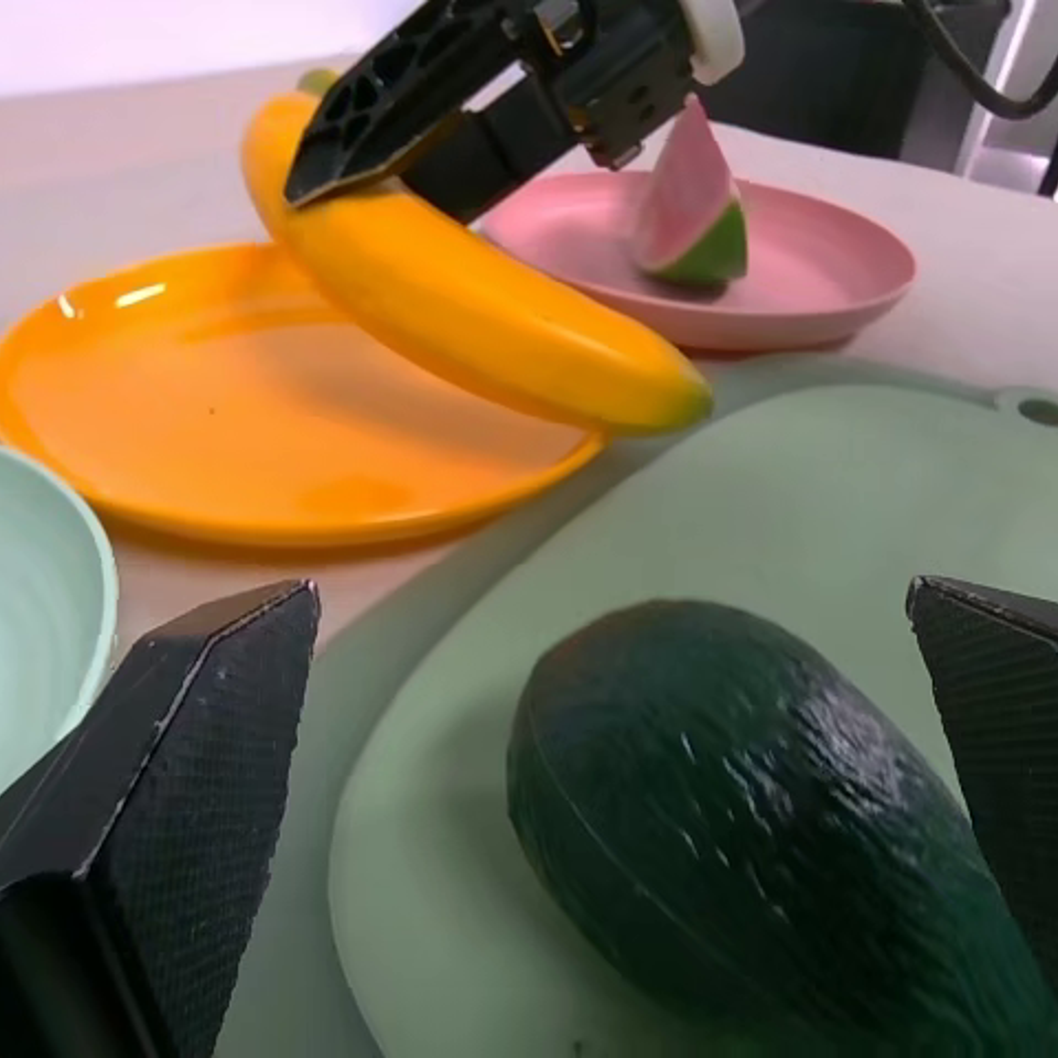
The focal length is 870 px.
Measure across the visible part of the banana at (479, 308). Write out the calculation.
Real span ≈ 14.4 cm
Opposite edges: (245, 135), (647, 432)
Span in pixels = √((647 − 245)² + (432 − 135)²) = 500 px
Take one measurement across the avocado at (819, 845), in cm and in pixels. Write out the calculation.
Real span ≈ 4.8 cm
Opposite edges: (662, 1002), (915, 750)
Span in pixels = √((915 − 662)² + (1002 − 750)²) = 357 px
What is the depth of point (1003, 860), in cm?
8.2
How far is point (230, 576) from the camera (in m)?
0.211
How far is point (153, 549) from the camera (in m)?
0.216
